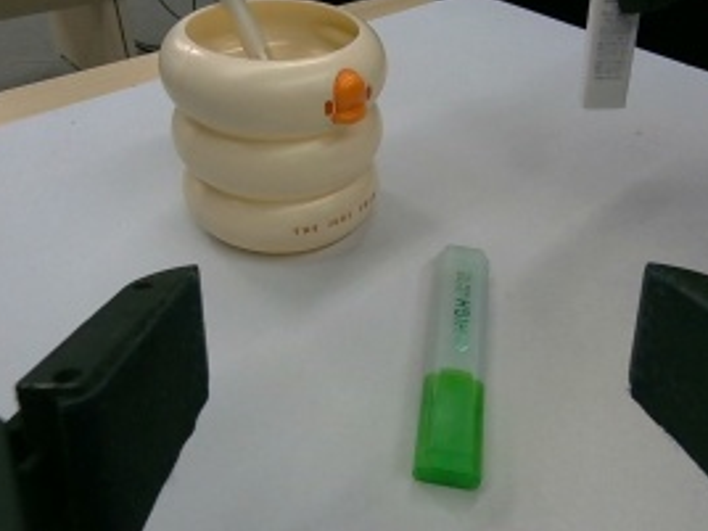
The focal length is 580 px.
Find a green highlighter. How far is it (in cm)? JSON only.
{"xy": [455, 360], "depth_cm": 23.2}
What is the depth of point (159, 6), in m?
2.060
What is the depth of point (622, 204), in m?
0.347
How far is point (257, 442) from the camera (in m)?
0.214
